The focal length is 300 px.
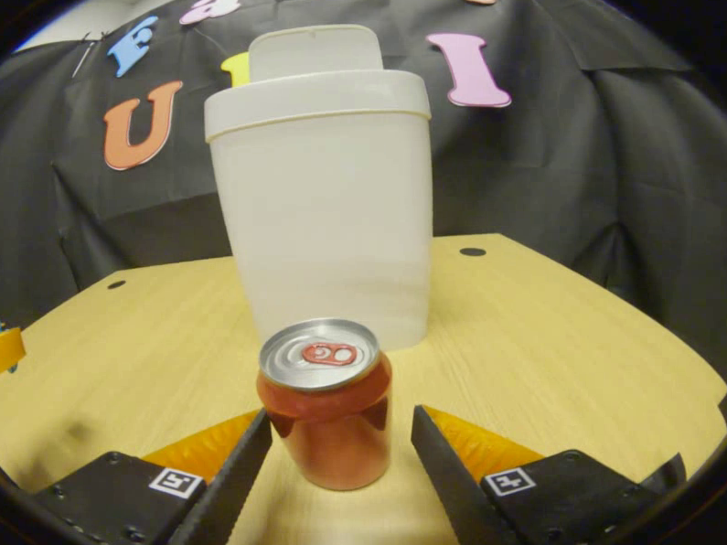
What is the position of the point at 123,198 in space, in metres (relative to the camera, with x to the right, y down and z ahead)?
(-0.698, -0.264, 0.617)

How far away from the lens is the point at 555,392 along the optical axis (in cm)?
19.0

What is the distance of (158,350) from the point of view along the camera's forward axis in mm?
294

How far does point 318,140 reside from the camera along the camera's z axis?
211 mm

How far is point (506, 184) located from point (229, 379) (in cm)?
73.2

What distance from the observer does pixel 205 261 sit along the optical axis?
2.299ft

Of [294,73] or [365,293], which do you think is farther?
[294,73]

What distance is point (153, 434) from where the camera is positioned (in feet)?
0.532

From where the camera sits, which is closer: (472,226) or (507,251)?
(507,251)

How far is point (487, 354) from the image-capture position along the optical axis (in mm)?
259

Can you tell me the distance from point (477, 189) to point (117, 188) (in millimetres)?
1012

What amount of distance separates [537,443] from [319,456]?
0.155 m

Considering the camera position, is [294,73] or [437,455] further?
[294,73]

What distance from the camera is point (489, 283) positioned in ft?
1.371

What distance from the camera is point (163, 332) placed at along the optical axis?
1.117 ft

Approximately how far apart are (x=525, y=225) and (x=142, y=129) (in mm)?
1124

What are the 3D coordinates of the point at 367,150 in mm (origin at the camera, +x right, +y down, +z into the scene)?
(5, -113, 219)
